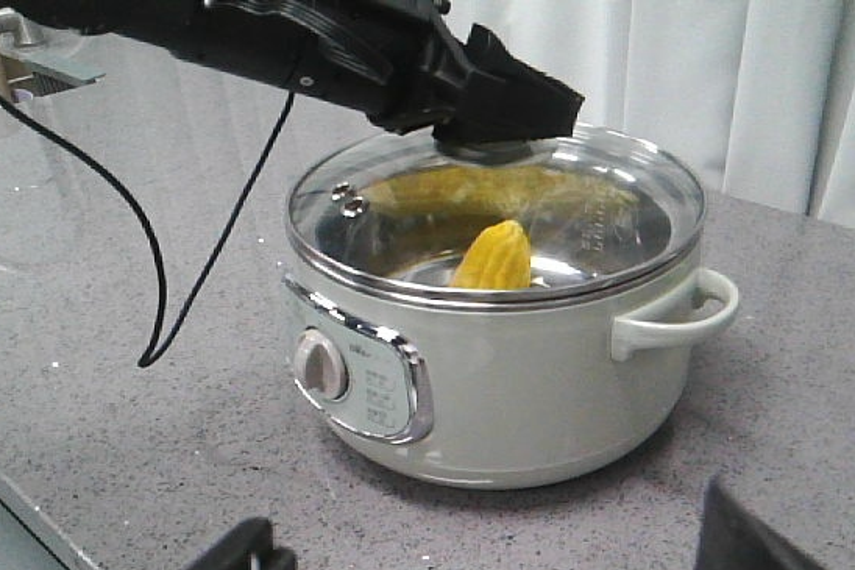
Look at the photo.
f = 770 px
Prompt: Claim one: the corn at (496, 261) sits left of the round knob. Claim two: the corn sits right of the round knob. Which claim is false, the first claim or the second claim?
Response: The first claim

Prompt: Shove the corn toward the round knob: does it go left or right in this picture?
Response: Left

